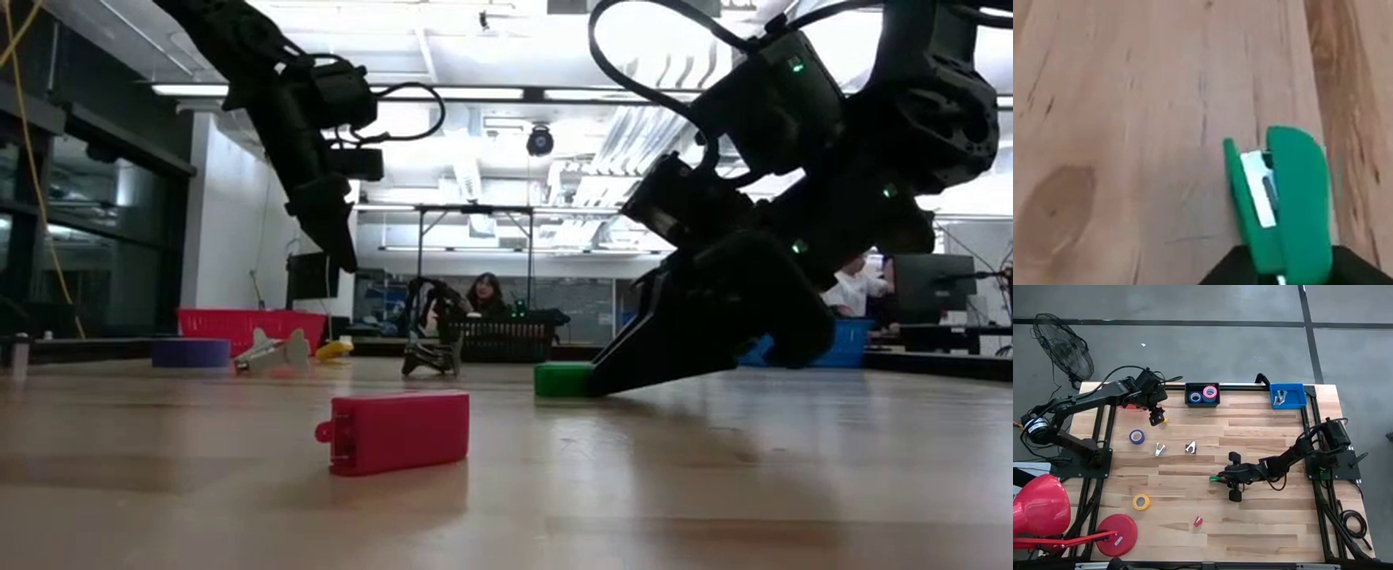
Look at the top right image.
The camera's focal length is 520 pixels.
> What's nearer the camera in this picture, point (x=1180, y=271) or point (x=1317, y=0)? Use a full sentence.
Out of point (x=1180, y=271) and point (x=1317, y=0), closest to the camera is point (x=1180, y=271).
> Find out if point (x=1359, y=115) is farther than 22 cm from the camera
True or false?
False
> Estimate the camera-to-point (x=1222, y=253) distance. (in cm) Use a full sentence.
Point (x=1222, y=253) appears at a camera distance of 10.1 cm.
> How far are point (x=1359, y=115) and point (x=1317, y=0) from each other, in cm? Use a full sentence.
The estimated distance from point (x=1317, y=0) to point (x=1359, y=115) is 4.3 cm.
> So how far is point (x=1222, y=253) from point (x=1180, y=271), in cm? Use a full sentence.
The vector from point (x=1222, y=253) to point (x=1180, y=271) has a length of 0.9 cm.
